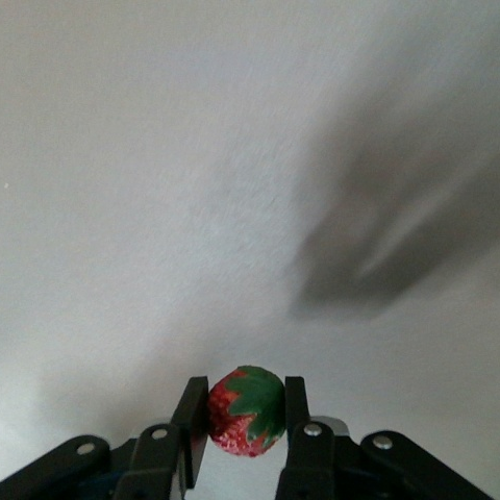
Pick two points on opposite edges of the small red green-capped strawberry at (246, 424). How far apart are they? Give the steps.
True size ≈ 3.1 cm
Edges: (245, 366), (248, 456)
Size in the image = √((248 - 245)² + (456 - 366)²) = 90 px
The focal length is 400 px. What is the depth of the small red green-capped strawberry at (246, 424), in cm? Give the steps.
Depth = focal length × true size / size in the image = 400 × 3.1 / 90 = 13.8 cm
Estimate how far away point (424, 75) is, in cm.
12.8
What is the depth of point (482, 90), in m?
0.12
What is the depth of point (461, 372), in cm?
17.7
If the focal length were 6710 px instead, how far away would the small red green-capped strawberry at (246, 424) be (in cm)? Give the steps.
Depth = focal length × true size / size in the image = 6710 × 3.1 / 90 = 231.1 cm
